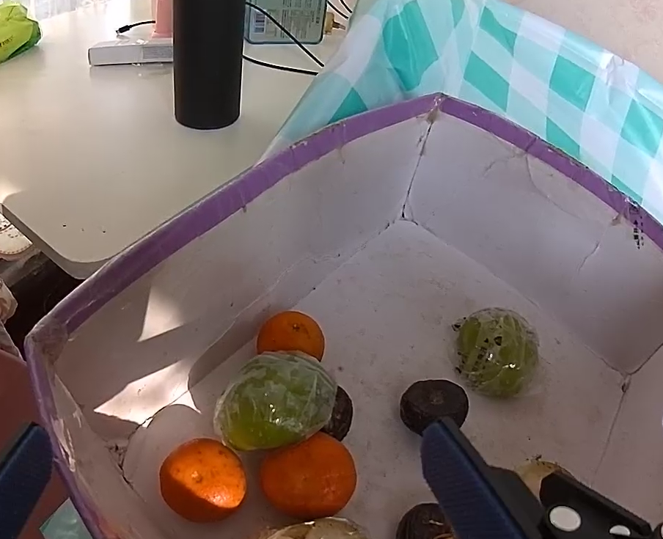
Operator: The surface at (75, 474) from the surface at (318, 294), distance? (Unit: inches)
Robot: About 8.7 in.
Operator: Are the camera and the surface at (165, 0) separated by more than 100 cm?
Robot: No.
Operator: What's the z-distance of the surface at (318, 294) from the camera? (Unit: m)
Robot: The depth is 0.309 m.
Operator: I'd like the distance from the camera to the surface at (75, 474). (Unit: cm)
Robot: Roughly 9.8 cm.
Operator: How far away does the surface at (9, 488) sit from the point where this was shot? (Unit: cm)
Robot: That's 6.7 cm.
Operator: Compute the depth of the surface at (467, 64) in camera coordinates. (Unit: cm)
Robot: It's about 42.4 cm away.
